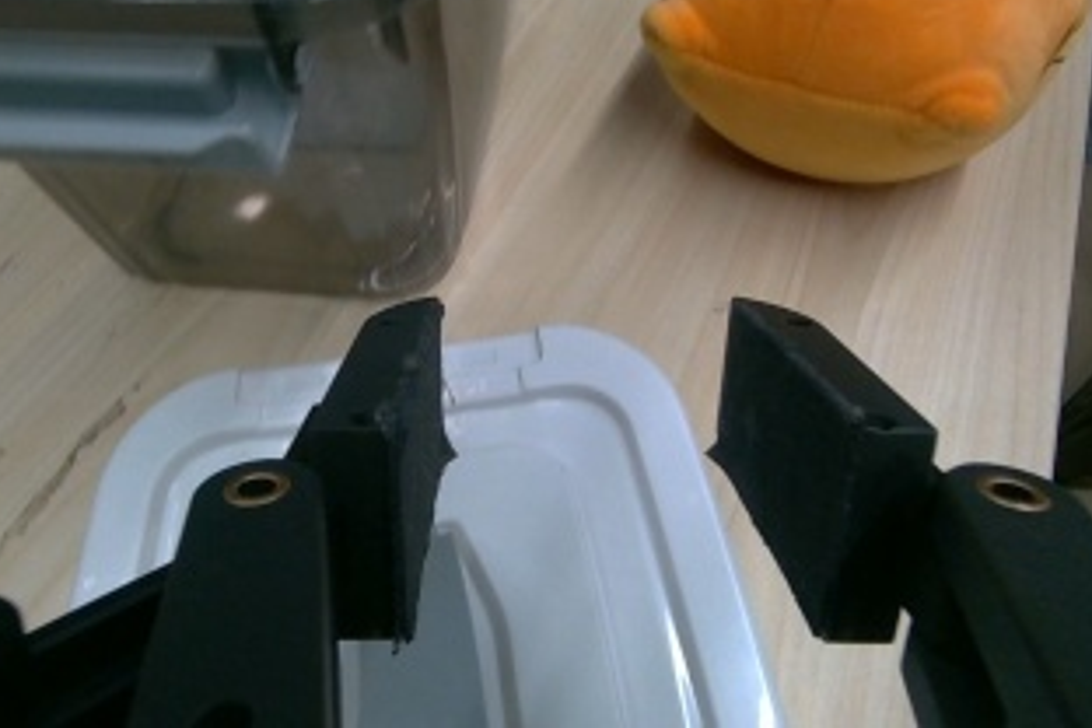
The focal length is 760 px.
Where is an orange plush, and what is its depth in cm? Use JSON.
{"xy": [859, 22], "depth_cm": 21.3}
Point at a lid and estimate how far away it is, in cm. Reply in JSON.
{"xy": [614, 628], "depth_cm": 18.6}
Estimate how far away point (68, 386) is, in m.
0.246
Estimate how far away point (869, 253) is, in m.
0.261
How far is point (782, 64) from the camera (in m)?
0.227
